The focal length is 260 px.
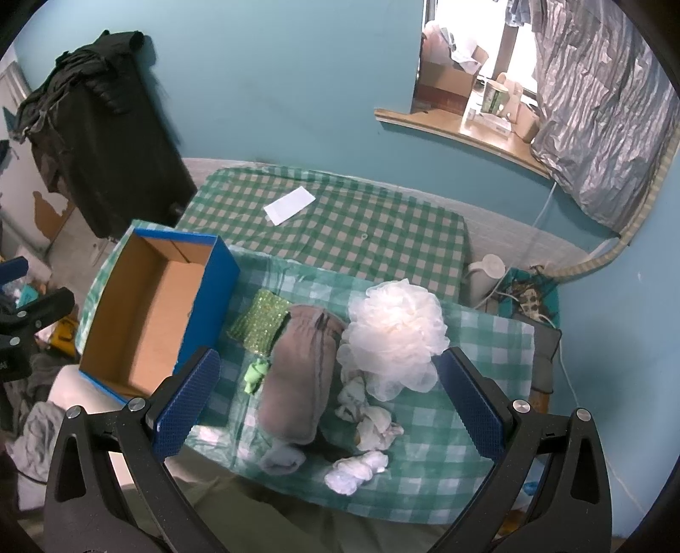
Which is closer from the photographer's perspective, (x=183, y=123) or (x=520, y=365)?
(x=520, y=365)

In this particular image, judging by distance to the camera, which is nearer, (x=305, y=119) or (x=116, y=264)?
(x=116, y=264)

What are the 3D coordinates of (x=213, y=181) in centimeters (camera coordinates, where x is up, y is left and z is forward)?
(43.5, 54.1, 108.0)

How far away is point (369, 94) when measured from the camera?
650mm

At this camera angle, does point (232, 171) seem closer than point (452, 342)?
No

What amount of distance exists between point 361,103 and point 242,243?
640 mm

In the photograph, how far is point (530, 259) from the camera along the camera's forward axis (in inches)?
38.57

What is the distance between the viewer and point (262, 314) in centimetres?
42.8

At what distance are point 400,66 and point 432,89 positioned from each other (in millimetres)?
173

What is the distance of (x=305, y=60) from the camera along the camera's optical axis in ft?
1.935

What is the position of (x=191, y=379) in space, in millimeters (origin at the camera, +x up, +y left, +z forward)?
(-39, 51, 83)

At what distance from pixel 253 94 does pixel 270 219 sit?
49.3 centimetres

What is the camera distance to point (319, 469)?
31.7 centimetres

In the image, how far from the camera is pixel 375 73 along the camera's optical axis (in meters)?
0.580

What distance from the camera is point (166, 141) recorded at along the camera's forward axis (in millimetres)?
988

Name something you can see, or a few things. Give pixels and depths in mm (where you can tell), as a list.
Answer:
- grey-brown cloth pouch (302, 374): 347 mm
- small green soft toy (254, 374): 367 mm
- white kettle (487, 272): 950 mm
- green sparkly sponge (259, 326): 419 mm
- white mesh bath pouf (398, 336)

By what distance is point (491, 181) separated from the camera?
75.6 cm

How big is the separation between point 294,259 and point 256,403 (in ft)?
1.822
